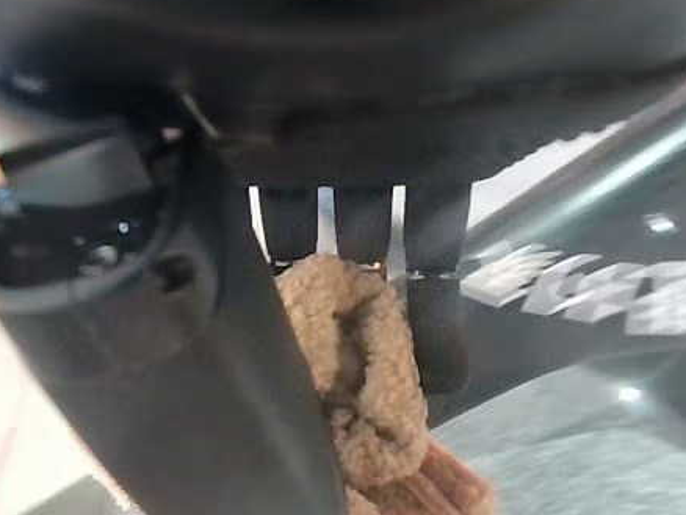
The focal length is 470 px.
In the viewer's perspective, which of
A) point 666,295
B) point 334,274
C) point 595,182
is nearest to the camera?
point 334,274

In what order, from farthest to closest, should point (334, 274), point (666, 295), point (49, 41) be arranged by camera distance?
point (666, 295) → point (334, 274) → point (49, 41)

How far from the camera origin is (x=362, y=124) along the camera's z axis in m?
0.059

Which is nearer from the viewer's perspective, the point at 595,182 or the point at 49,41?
the point at 49,41

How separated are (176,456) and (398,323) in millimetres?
54

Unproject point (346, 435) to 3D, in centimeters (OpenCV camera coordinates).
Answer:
(0.1, 3.5, 8.9)

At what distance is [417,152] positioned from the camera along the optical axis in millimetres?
64

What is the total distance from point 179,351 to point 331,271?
5.1cm

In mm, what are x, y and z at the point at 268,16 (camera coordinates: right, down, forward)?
(-7, -22, 46)

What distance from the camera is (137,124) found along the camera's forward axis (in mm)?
50

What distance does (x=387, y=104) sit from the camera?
5.6 centimetres

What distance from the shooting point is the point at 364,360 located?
0.092 m

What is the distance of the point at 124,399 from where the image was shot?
0.050 m

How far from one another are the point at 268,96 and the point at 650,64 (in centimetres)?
4.1

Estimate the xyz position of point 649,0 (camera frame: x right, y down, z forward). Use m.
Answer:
(0.028, -0.023, 0.048)

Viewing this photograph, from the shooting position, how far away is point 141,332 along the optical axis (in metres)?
0.047

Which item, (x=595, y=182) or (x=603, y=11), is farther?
(x=595, y=182)

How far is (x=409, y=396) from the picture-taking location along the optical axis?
9.1 centimetres

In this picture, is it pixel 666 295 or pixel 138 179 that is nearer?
pixel 138 179

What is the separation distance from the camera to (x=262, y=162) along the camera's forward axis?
6.3 centimetres

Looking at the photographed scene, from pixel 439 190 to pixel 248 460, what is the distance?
67 millimetres

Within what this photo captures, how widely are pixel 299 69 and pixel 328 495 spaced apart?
0.059 metres

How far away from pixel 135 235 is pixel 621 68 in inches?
2.13
